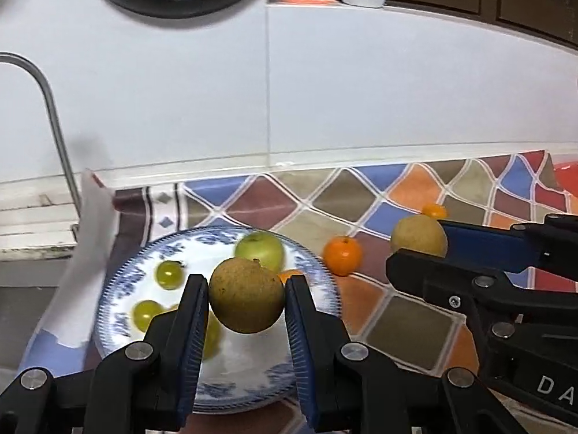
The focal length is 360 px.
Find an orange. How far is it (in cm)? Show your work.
Position in the image: (341, 255)
Endpoints: (331, 238), (354, 271)
Size in pixels = √((354 − 331)² + (271 − 238)²) = 40 px
True size ≈ 4.0 cm
Depth = focal length × true size / size in pixels = 360 × 4.0 / 40 = 36.0 cm
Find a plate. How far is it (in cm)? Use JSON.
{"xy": [248, 372], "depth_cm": 24.9}
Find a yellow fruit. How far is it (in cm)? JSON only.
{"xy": [421, 234], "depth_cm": 14.4}
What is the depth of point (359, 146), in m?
0.465
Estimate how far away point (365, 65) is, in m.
0.406
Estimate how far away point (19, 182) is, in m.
0.426
